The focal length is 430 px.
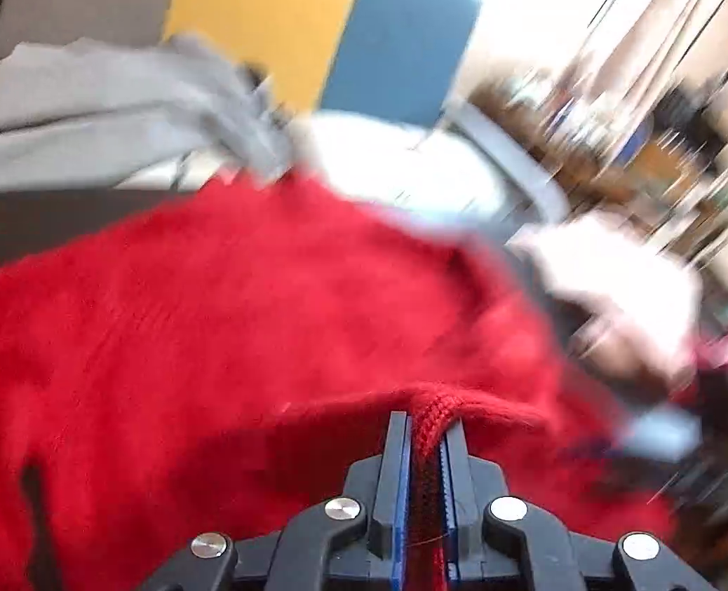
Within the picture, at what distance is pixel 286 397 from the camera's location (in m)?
0.266

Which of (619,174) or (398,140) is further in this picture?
(619,174)

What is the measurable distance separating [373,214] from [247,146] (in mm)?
354

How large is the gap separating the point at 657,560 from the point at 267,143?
79.3 cm

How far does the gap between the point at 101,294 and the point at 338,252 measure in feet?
0.698

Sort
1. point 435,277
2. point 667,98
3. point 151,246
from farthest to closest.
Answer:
1. point 667,98
2. point 435,277
3. point 151,246

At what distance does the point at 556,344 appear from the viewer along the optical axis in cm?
46.5

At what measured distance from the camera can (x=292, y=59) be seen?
2.713 feet

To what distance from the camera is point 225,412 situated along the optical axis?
0.244 m

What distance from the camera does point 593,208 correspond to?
1.427 metres

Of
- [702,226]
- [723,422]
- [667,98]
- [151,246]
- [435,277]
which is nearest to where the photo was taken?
[723,422]

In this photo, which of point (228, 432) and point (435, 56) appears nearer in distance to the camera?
point (228, 432)

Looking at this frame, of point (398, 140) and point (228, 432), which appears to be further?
point (398, 140)

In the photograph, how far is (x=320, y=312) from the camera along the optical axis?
0.334m

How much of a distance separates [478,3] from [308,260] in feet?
3.245

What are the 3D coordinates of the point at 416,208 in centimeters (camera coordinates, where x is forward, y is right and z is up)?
(56.0, 6.8, 11.5)

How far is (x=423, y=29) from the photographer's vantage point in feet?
2.993

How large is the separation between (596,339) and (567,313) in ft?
0.244

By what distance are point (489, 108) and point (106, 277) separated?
4.874 feet

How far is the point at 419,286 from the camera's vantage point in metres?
0.406

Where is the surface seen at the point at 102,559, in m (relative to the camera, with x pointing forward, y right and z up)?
(0.160, -0.140, -0.131)

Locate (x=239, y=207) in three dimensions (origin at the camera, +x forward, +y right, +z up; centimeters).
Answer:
(38.2, -11.6, 8.1)

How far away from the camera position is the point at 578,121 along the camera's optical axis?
1277 millimetres
